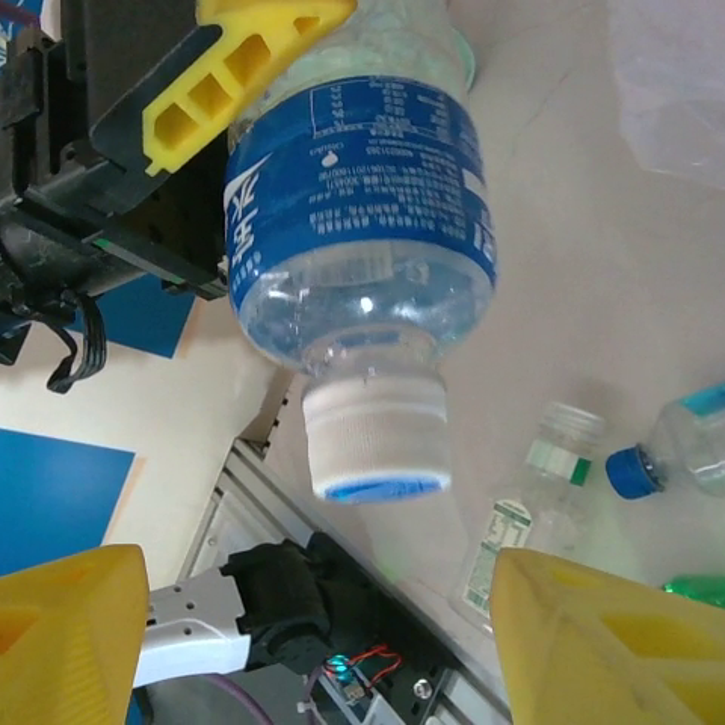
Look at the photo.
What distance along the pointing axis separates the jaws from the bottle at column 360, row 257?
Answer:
The remaining forward travel before the fingers are even with the bottle at column 360, row 257 is 0.054 meters.
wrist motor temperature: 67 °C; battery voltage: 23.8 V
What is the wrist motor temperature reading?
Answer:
The wrist motor temperature is 67 °C.
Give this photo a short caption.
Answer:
Upside-down bottle among robot grippers
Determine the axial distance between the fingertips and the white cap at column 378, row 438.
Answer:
In the pointing direction, the distance still to close between the jaws and the white cap at column 378, row 438 is 0.035 meters.
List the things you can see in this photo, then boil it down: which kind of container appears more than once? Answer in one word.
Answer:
Bottles
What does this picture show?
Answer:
A clear plastic bottle with a blue label and a white cap hangs upside down near yellow gripper parts, with other bottles lying on a pale surface and robot hardware around them.
